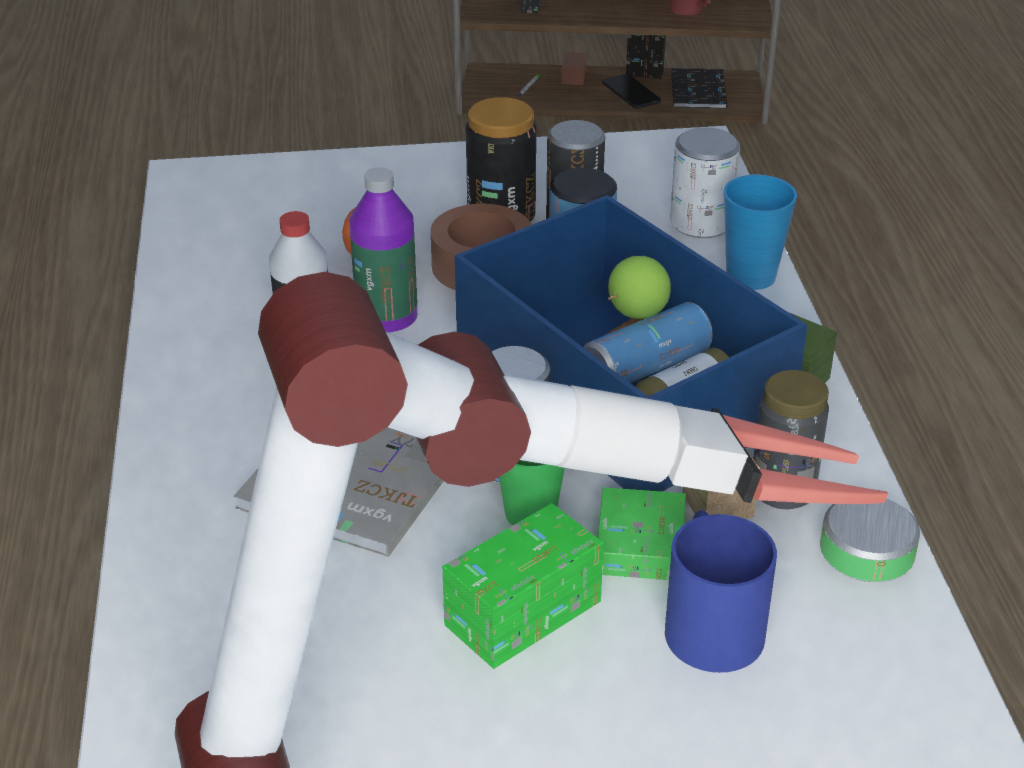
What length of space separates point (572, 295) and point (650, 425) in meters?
0.702

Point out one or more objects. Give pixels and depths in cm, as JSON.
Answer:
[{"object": "can", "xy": [654, 342], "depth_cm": 154.8}]

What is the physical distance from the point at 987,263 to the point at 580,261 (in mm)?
1596

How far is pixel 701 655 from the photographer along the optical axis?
131.2 centimetres

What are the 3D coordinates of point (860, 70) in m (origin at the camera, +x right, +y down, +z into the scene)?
(0.818, -0.736, 3.726)

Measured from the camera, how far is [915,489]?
2544mm

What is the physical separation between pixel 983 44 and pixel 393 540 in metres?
2.876

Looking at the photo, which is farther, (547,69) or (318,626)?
(547,69)

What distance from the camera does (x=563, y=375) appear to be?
4.979 ft

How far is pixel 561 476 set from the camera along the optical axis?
1431mm

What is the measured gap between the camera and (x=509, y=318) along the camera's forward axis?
1562 mm

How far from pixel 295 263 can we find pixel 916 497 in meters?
1.297

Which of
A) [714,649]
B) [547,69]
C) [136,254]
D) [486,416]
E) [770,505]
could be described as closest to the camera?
[486,416]

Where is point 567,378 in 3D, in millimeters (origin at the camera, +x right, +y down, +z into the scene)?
(53, -5, 1513)

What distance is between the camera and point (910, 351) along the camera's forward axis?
284.0 centimetres

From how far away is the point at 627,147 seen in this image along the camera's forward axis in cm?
202.8

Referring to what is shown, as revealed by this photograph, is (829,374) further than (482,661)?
Yes

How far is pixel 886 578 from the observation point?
1.397 meters
